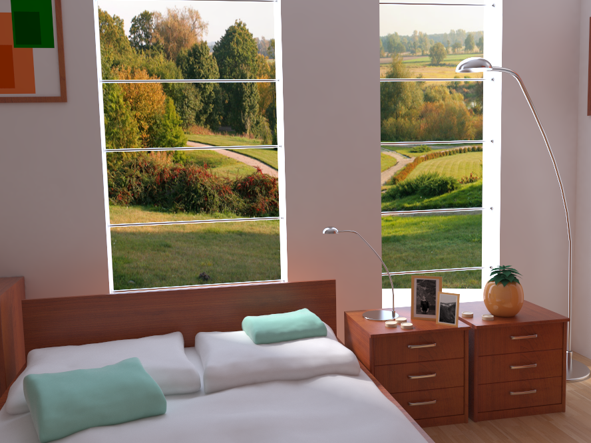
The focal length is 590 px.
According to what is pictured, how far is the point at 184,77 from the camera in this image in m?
4.85

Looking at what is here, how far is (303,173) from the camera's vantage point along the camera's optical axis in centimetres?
302

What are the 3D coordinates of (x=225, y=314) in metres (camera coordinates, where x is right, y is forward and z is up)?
(-0.33, 2.75, -0.44)

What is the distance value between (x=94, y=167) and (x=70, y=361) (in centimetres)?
97

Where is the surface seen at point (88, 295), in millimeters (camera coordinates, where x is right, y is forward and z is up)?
(-928, 2620, -332)

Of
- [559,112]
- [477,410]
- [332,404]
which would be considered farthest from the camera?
[559,112]

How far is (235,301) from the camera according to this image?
9.05 ft

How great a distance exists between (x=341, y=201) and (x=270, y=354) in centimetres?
105

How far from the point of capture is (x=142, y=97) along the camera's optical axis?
478cm

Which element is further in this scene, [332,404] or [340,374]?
[340,374]

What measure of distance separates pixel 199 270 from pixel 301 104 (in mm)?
2462

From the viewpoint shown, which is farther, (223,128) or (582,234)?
(223,128)

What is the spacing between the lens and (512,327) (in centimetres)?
257

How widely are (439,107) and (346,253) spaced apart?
7.94 ft

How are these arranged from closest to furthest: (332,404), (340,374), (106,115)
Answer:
1. (332,404)
2. (340,374)
3. (106,115)

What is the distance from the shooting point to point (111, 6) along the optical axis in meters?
4.63

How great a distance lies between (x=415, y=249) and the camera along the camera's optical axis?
5.18 m

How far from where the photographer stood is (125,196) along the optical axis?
4816mm

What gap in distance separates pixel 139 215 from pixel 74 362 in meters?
2.71

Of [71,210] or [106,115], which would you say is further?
[106,115]

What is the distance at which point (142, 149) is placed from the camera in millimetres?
2919

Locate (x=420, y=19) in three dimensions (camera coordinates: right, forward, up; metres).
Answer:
(1.05, 4.95, 1.69)

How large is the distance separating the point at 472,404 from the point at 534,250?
114cm
